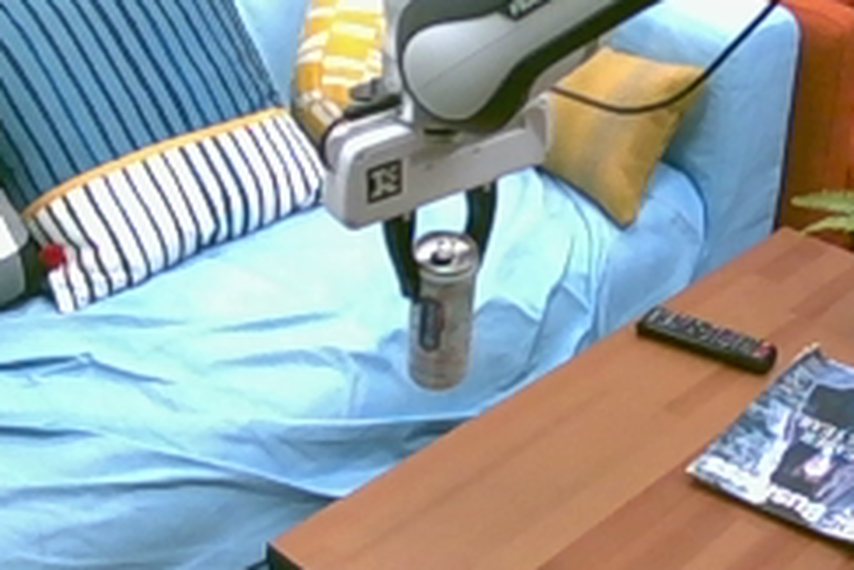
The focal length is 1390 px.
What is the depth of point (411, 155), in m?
1.070
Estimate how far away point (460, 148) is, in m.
1.095
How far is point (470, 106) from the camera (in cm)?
89.9
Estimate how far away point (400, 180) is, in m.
1.073
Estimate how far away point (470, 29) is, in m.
0.873
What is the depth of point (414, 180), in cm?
108.2
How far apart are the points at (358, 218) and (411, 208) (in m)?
0.054
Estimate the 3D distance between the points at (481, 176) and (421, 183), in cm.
5.8
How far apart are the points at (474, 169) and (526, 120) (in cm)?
5.9
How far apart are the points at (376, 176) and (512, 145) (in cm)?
12.8
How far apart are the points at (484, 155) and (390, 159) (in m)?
0.089
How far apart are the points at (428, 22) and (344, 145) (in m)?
0.176
